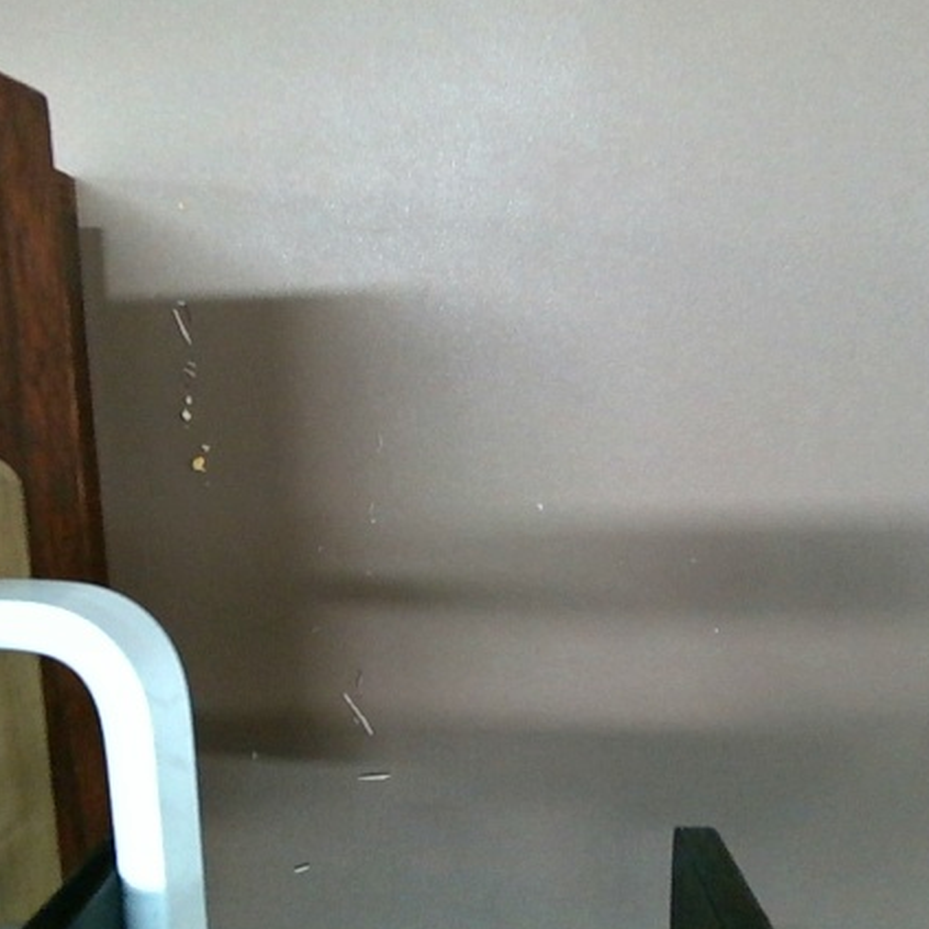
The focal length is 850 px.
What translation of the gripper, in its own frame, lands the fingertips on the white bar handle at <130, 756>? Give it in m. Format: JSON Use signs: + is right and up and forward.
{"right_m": -0.041, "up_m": 0.031, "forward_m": -0.036}
